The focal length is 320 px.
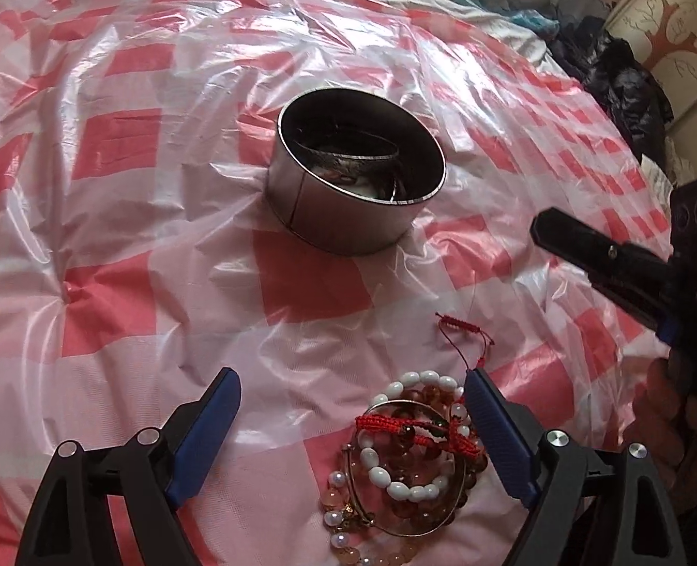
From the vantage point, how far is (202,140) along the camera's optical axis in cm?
17.0

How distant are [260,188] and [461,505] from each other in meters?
0.202

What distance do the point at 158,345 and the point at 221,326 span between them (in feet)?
0.099

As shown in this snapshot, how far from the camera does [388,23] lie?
0.389 metres

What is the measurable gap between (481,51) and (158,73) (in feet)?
1.978

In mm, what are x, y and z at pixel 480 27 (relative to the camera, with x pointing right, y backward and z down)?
(330, -558, -645)

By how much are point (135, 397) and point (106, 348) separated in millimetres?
28

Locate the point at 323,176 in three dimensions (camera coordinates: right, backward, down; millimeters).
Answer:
(-14, -175, -61)

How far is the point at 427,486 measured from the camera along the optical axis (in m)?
0.117

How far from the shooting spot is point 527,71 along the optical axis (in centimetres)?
55.9

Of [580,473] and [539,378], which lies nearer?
[580,473]

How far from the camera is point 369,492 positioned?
0.377ft

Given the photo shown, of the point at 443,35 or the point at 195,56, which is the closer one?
the point at 195,56

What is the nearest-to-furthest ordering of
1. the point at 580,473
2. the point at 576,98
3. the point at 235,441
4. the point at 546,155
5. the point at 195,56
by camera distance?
the point at 580,473 → the point at 235,441 → the point at 195,56 → the point at 546,155 → the point at 576,98

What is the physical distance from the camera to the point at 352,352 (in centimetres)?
15.1

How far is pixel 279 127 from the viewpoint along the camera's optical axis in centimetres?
14.5

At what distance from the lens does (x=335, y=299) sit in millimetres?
163

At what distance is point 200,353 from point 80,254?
9.0 centimetres

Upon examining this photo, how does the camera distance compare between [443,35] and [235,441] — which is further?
[443,35]

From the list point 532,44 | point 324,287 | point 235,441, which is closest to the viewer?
point 235,441

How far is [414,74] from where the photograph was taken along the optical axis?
0.294m

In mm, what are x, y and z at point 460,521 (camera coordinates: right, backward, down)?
(56, -119, 119)

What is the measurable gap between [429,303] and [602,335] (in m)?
0.173
